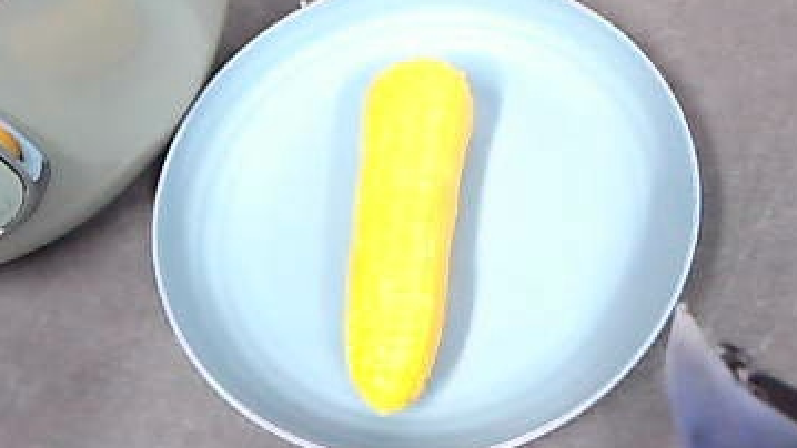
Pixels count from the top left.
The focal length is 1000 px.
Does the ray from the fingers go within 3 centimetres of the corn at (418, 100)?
No.
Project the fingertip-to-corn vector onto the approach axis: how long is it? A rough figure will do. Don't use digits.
Twenty-three centimetres.
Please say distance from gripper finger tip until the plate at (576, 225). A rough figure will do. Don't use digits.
Twenty-five centimetres.
